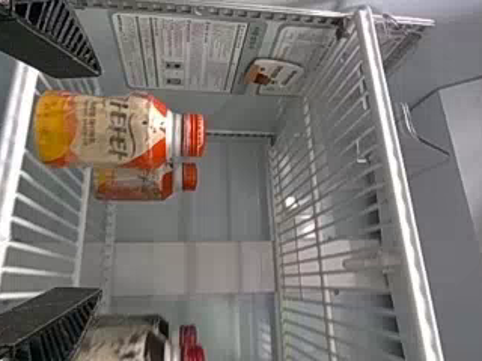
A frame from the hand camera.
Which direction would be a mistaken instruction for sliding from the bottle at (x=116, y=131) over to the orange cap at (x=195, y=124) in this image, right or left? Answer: Left
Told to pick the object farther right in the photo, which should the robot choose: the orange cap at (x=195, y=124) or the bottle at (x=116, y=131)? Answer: The orange cap
